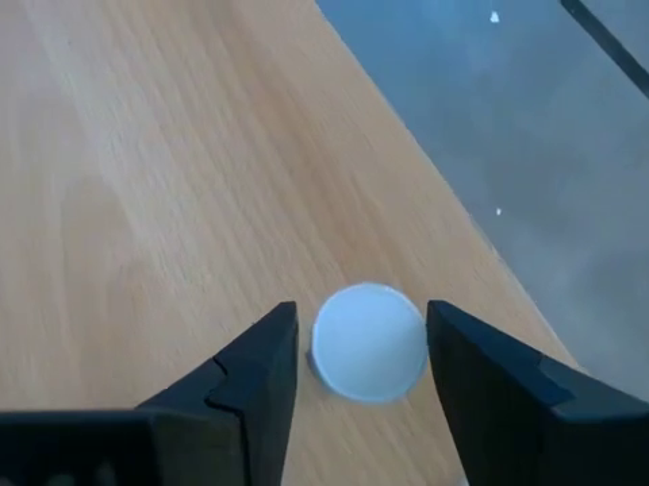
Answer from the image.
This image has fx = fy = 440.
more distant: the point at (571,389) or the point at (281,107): The point at (281,107).
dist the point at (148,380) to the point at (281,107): 11.6 cm.
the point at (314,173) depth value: 17.3 cm.
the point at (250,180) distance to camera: 17.1 cm.
